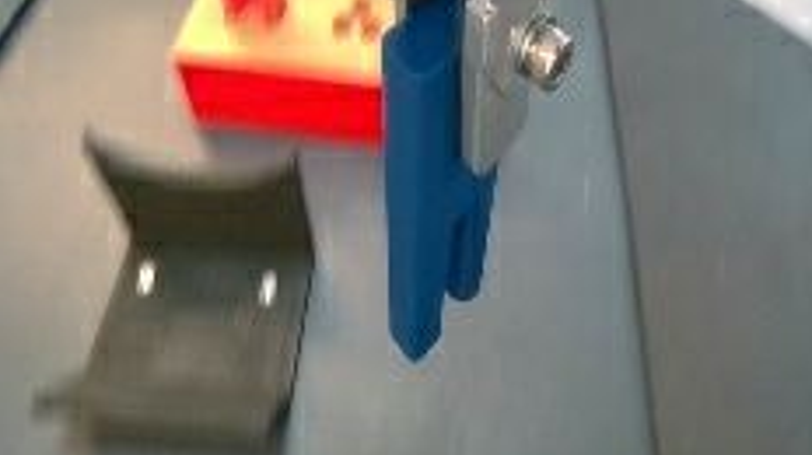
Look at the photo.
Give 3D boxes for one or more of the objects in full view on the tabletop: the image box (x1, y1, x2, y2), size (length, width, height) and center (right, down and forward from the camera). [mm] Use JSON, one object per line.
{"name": "black metal bracket", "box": [35, 133, 315, 448], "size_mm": [119, 105, 61], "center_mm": [-121, 31, 310]}

